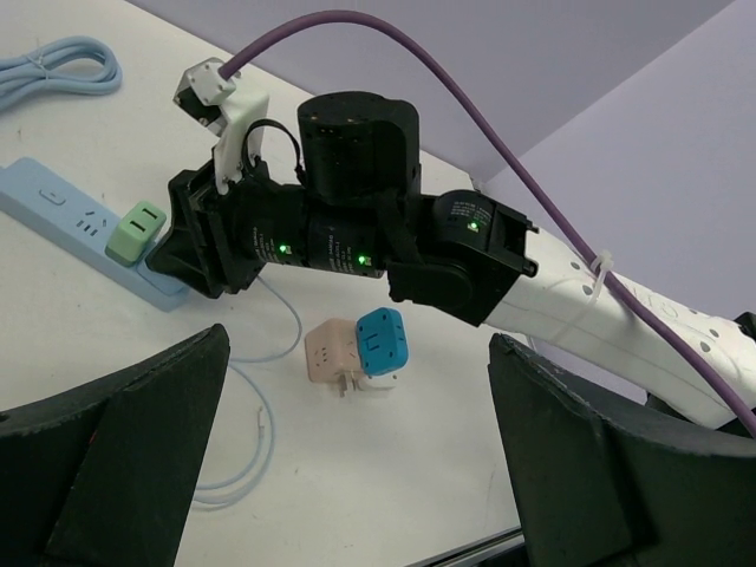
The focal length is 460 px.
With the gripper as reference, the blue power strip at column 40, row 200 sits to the left.
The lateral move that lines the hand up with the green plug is 7.5 in left.
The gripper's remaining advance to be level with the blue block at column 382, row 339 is 7.1 in.
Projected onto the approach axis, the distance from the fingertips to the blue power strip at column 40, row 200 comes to 8.3 in.
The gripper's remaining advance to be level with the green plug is 7.9 in.
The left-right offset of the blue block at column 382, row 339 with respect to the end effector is 0.4 in right.
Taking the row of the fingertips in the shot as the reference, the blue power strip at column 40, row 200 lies above it.
